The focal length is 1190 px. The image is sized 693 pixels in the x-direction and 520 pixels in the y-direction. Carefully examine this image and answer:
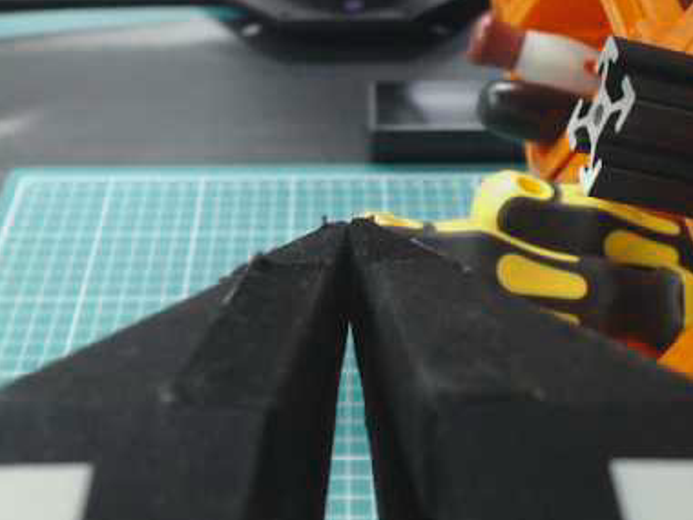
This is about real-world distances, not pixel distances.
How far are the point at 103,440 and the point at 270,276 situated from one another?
4.4 centimetres

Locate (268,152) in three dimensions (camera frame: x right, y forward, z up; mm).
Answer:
(-40, 616, 56)

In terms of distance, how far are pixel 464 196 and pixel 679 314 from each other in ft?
0.944

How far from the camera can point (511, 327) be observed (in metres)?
0.103

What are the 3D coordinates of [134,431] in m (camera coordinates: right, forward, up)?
(-0.014, 0.080, -0.012)

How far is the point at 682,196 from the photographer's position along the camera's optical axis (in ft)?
0.652

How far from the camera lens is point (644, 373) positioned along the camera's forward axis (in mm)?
92

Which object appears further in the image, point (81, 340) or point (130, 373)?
point (81, 340)

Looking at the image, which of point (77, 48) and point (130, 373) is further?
point (77, 48)

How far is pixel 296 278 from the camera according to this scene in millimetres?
121

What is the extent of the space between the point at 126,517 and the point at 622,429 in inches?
1.31

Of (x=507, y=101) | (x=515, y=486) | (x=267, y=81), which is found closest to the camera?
(x=515, y=486)

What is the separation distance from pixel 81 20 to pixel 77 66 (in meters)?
0.053

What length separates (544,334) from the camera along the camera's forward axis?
0.102 m

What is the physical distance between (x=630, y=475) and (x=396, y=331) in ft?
0.118

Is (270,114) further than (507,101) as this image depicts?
Yes

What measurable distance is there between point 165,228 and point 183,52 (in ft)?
0.536

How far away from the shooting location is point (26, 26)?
722 millimetres

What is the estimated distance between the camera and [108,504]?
0.237 feet

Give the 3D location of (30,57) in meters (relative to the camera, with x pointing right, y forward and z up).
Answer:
(-0.187, 0.695, 0.120)

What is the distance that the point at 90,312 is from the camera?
0.529 meters

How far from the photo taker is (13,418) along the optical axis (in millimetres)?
79

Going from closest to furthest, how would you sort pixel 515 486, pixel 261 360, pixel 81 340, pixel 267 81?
pixel 515 486 < pixel 261 360 < pixel 81 340 < pixel 267 81
